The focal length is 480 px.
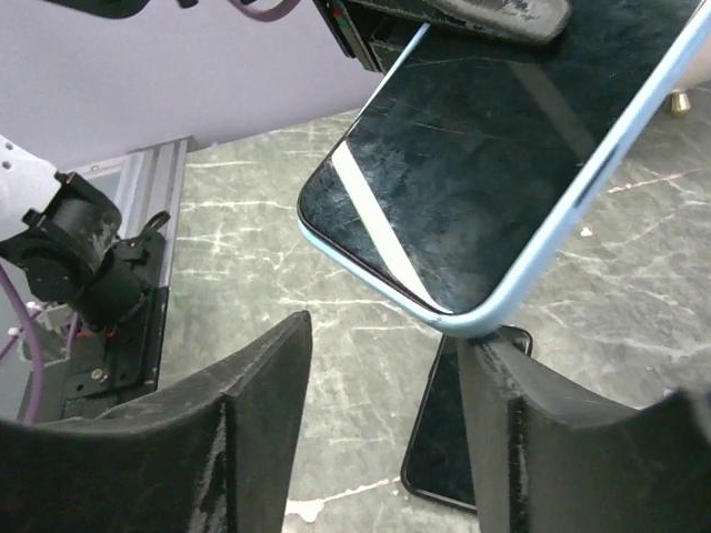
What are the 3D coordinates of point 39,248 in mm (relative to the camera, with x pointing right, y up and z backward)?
(-248, 15, -405)

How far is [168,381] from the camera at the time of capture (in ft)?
1.51

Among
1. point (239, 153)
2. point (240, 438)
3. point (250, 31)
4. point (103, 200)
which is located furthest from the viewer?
point (239, 153)

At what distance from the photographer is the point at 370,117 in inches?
5.69

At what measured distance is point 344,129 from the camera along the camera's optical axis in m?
0.66

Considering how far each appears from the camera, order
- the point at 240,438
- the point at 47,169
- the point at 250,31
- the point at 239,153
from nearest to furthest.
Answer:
the point at 240,438 → the point at 47,169 → the point at 250,31 → the point at 239,153

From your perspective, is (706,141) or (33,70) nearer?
(706,141)

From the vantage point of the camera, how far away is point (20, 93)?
0.64 metres

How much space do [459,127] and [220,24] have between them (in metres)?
0.57

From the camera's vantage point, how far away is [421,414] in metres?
0.37

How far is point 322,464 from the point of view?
376 millimetres

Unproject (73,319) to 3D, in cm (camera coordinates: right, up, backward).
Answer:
(-27.6, -5.2, -50.4)

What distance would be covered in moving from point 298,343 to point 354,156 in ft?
0.18

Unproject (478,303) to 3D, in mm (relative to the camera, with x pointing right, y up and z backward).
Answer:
(28, -8, -108)

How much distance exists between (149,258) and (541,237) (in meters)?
0.52

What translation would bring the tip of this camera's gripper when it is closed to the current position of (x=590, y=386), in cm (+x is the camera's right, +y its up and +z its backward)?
(17.6, -7.7, -21.5)

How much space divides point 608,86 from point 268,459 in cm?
12.0

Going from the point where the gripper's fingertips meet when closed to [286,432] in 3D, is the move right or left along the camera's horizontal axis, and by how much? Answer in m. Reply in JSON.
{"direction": "left", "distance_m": 0.026}

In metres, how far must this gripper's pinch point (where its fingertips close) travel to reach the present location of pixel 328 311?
0.32

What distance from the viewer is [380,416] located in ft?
1.28

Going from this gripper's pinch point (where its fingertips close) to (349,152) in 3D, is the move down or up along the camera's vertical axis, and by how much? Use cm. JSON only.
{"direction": "up", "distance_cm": 5.1}

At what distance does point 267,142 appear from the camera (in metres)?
0.68

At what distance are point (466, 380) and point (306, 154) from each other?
549 mm

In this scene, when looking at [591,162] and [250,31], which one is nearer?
[591,162]

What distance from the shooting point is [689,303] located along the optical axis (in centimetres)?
38.8

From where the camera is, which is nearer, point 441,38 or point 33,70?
point 441,38

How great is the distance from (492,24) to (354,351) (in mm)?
337
